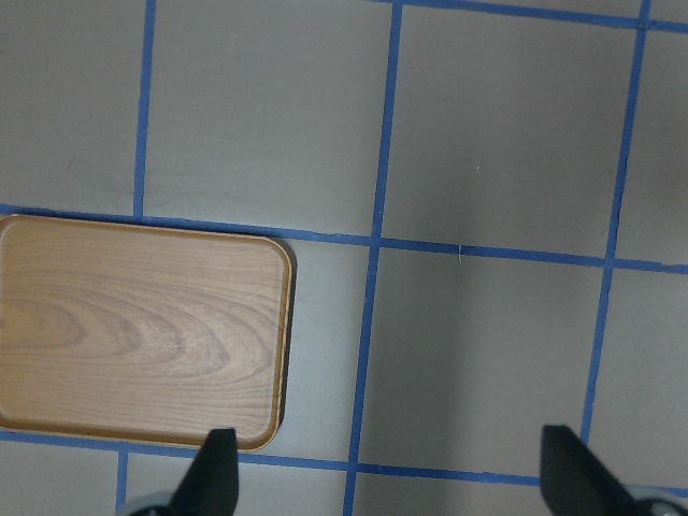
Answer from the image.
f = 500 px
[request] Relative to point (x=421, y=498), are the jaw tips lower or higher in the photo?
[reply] higher
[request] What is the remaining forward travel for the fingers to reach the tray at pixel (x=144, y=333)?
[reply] 13.7 inches
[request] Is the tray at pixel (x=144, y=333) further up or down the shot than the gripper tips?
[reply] up
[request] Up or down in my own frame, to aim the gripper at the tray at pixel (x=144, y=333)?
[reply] down
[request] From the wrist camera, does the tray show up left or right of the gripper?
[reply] left
